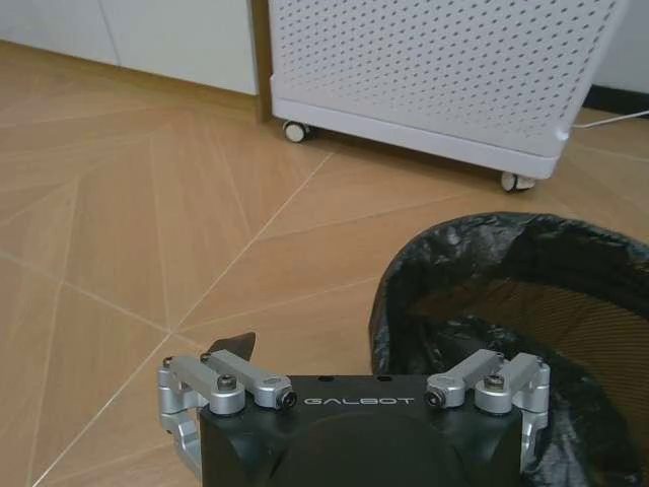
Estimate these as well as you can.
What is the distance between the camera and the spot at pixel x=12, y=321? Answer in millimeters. 530
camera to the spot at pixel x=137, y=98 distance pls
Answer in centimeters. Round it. 102
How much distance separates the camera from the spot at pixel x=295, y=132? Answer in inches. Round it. 34
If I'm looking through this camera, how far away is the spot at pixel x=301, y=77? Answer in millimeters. 773
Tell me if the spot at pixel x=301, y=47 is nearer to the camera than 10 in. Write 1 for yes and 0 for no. 0
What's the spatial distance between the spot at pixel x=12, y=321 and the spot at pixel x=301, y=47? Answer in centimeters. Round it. 64
